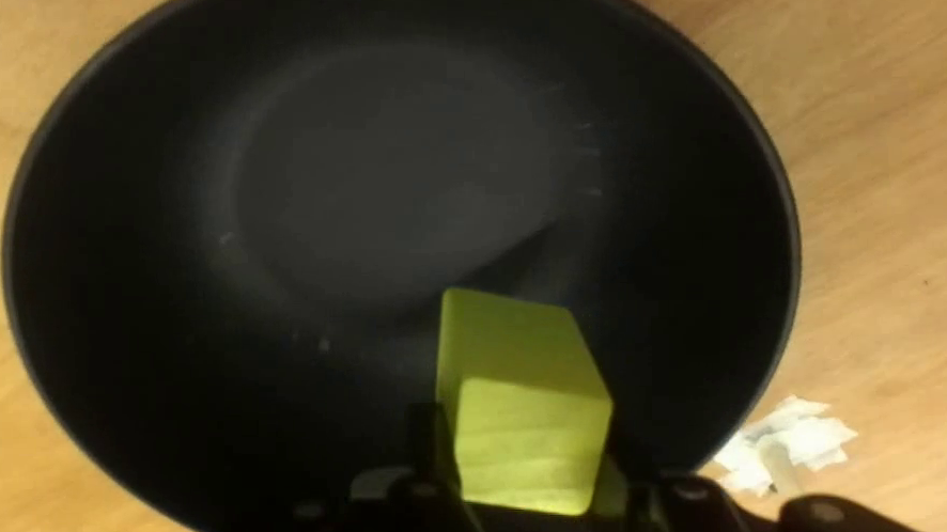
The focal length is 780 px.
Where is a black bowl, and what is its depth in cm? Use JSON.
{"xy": [340, 142], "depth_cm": 21.1}
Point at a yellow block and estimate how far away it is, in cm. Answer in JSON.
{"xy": [525, 399], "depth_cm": 14.3}
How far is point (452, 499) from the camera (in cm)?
12.5
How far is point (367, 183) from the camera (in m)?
0.219
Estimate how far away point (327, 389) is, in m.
0.255
